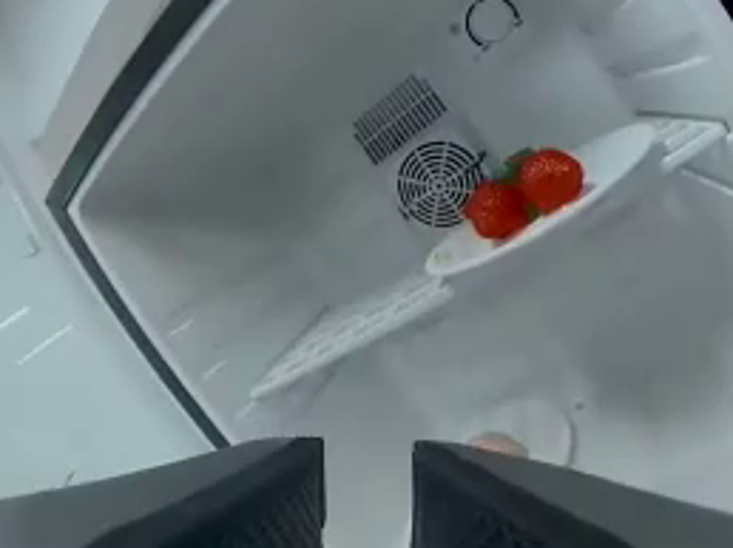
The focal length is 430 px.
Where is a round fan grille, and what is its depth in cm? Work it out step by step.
Pixel: (436, 174)
Endpoints: (418, 219), (454, 141)
Apparent size = sqrt((454 - 418)^2 + (219 - 141)^2) = 86 px
Actual size ≈ 7.9 cm
Distance from the camera = focal length * actual size / apparent size = 430 * 7.9 / 86 = 39.5 cm
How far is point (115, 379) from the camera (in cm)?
134.2
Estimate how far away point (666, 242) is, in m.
0.337
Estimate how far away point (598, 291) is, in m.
0.373
